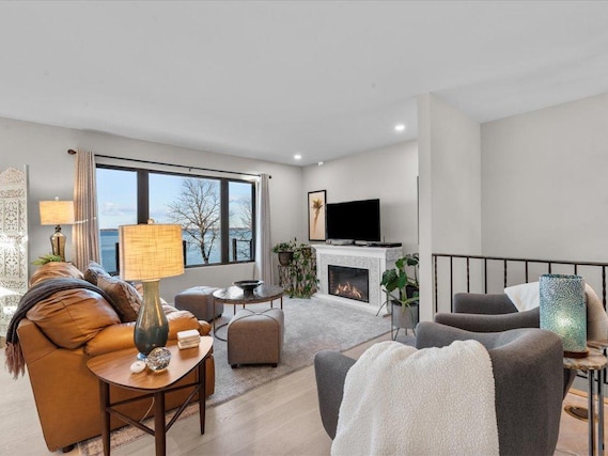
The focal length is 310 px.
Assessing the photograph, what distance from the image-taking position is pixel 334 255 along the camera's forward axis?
5.22 metres

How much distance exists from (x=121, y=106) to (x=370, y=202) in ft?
11.2

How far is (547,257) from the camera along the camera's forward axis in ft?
10.8

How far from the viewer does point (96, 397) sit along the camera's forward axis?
6.15 ft

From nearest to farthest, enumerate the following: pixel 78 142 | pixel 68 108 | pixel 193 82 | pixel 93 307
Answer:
pixel 93 307 → pixel 193 82 → pixel 68 108 → pixel 78 142

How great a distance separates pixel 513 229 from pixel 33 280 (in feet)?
16.2

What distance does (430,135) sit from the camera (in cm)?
291

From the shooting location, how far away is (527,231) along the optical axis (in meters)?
3.41

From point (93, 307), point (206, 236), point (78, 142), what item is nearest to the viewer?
point (93, 307)

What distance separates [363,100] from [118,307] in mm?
2810

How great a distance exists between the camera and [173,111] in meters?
3.43

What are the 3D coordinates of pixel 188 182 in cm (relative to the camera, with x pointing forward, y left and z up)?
(526, 192, 77)

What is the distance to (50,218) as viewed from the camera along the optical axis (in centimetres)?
354

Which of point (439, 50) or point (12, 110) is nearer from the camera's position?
point (439, 50)

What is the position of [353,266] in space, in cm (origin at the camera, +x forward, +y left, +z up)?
(488, -79, -61)

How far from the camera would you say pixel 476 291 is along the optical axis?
12.1 ft

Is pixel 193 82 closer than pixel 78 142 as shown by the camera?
Yes

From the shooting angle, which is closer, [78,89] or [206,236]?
[78,89]

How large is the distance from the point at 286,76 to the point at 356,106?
0.95 metres

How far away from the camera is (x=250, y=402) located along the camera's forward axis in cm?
223

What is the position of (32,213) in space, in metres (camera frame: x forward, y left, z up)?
(3.80, 3.20, 0.18)

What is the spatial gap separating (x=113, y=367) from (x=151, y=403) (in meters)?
0.57

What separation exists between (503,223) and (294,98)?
9.25 ft
